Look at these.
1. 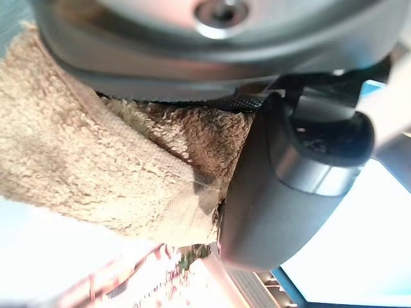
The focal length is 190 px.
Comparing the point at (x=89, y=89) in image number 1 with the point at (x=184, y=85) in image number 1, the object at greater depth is the point at (x=89, y=89) in image number 1.
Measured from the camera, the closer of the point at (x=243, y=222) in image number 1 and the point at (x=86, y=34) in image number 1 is the point at (x=86, y=34) in image number 1.
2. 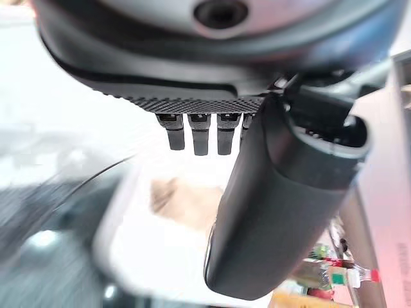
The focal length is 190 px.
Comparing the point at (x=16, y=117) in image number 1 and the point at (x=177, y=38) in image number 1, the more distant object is the point at (x=16, y=117) in image number 1.
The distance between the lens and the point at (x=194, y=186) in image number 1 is 4 in.
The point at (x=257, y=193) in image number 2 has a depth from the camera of 3 in.
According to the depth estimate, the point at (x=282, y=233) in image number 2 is 3 in from the camera.
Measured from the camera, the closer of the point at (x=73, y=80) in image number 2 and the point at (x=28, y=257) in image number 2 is the point at (x=28, y=257) in image number 2.
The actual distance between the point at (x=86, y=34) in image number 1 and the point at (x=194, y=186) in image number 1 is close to 3 in.
